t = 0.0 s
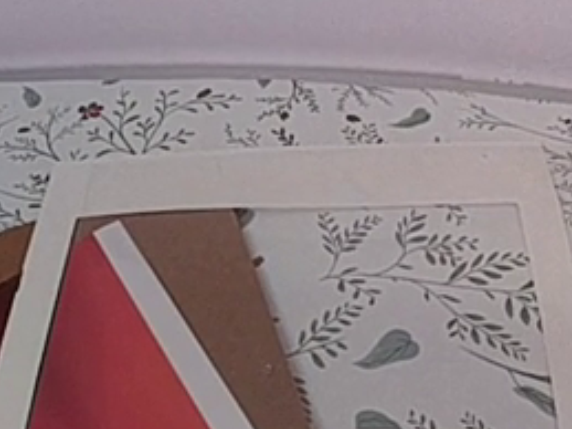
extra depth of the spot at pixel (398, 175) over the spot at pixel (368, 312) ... 6 cm
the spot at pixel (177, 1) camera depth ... 50 cm
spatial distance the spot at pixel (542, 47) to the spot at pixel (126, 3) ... 28 cm
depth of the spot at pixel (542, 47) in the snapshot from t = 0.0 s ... 48 cm
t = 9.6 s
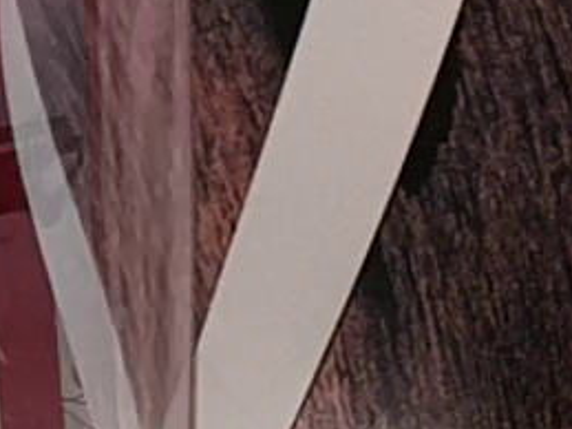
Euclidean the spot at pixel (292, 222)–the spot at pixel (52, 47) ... 8 cm
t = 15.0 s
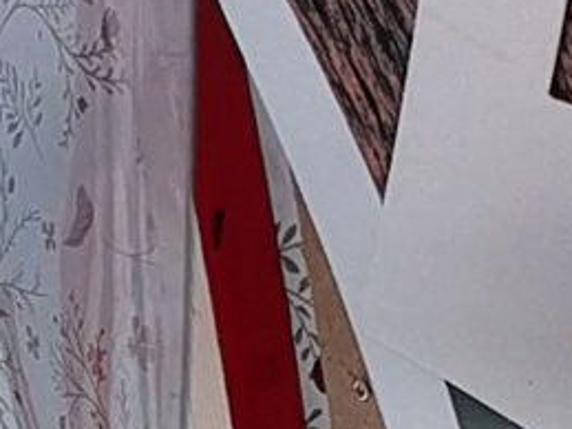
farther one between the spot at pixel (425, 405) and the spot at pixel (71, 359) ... The spot at pixel (71, 359)
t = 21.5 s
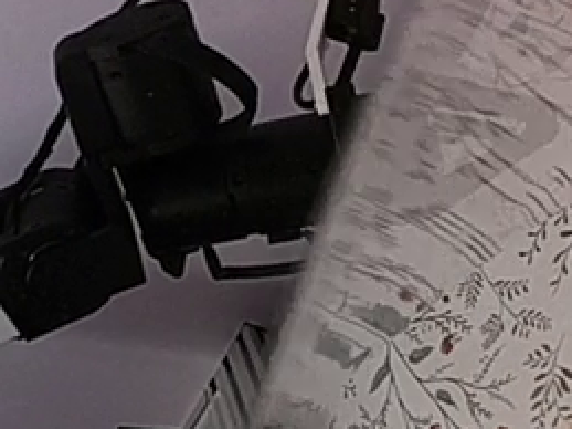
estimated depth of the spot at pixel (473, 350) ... 46 cm
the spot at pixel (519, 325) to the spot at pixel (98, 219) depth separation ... 7 cm
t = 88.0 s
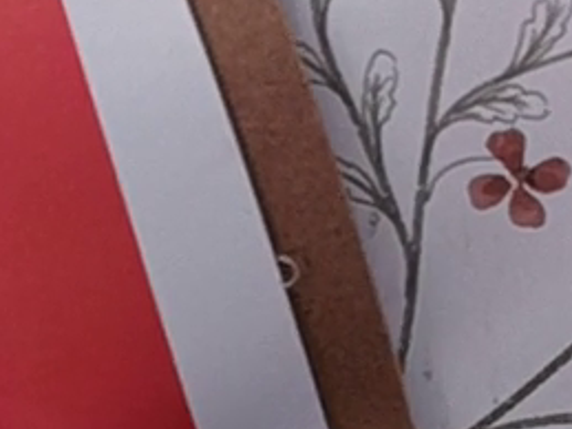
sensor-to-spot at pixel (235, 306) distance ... 10 cm
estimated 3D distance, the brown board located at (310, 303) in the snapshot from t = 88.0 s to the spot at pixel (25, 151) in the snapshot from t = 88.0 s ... 4 cm
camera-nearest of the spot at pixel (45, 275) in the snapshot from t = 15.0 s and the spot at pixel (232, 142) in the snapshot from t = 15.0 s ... The spot at pixel (232, 142) in the snapshot from t = 15.0 s
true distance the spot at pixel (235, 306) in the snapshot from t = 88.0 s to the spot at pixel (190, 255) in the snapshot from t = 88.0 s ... 1 cm
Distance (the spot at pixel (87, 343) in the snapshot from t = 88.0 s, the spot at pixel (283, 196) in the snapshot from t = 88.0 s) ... 3 cm
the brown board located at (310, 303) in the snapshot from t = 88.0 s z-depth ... 9 cm
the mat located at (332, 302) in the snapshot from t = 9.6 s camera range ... 13 cm
